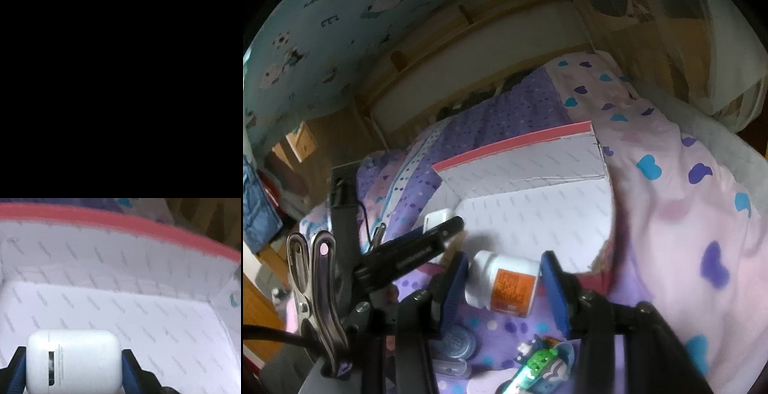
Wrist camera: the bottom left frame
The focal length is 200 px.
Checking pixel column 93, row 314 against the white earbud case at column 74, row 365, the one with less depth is the white earbud case at column 74, row 365.
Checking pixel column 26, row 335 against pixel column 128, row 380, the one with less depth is pixel column 128, row 380.
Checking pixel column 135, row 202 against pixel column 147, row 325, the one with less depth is pixel column 147, row 325.
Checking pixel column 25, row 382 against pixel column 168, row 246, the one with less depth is pixel column 25, row 382.
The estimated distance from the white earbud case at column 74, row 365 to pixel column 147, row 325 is 132 mm.
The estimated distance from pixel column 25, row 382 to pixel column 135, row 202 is 526 mm.
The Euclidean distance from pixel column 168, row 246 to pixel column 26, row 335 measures 157 mm.
